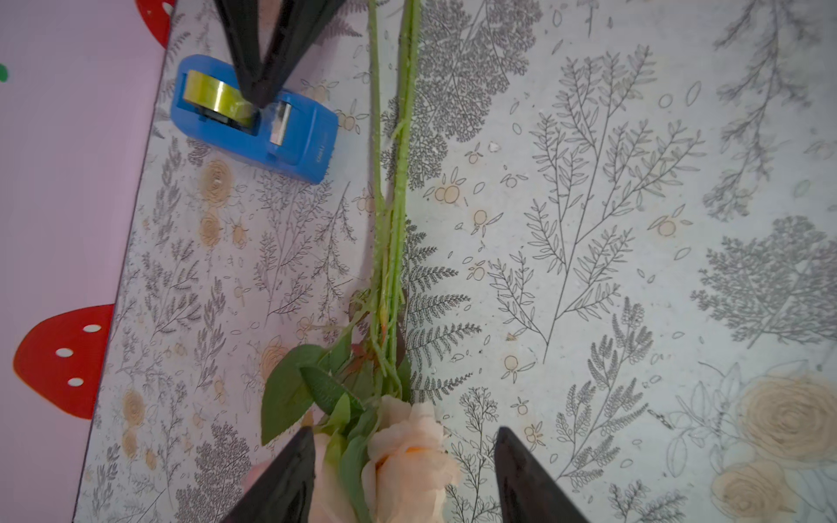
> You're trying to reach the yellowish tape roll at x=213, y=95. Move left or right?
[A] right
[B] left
[B]
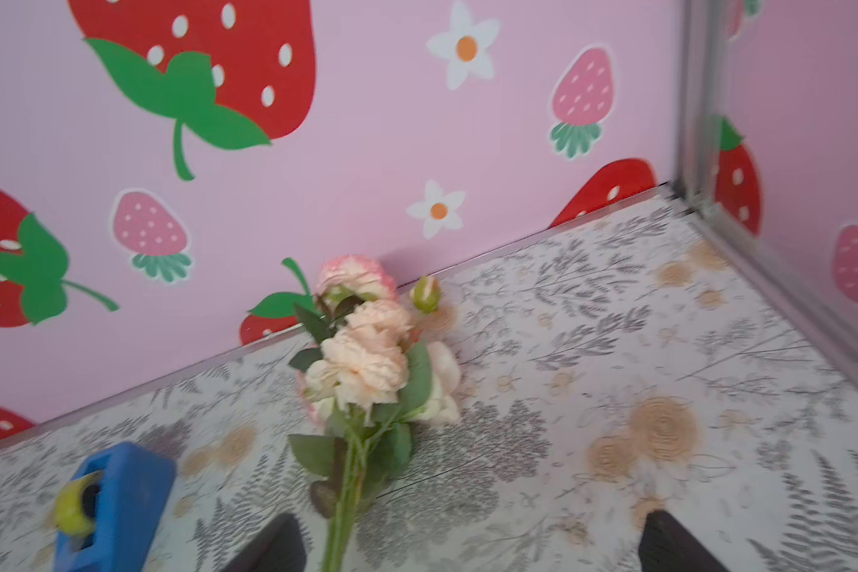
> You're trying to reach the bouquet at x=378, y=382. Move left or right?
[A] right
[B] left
[B]
